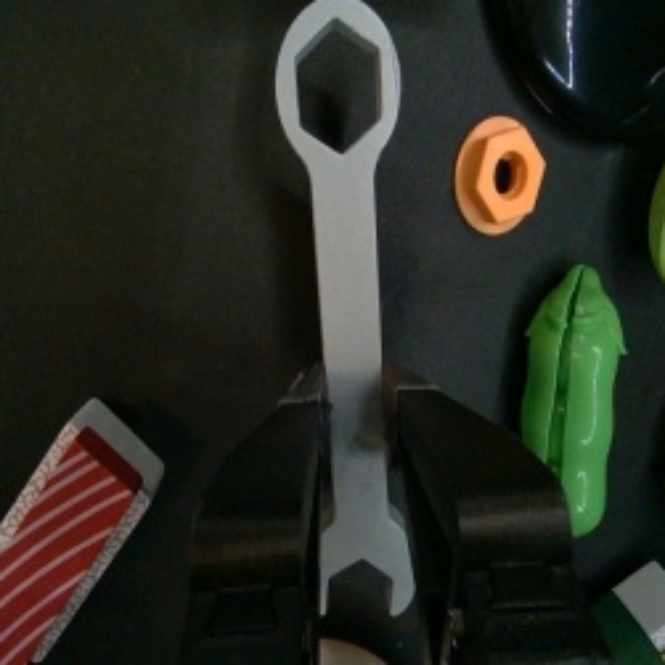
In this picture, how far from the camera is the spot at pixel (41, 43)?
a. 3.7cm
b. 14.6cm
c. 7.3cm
b

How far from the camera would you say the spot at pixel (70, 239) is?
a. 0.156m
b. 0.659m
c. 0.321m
a

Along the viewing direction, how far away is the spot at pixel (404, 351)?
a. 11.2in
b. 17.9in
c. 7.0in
c

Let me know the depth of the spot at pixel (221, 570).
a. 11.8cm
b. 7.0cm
b

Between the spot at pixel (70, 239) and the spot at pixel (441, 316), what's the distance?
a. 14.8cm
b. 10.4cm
a

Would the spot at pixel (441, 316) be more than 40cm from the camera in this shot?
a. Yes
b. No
b

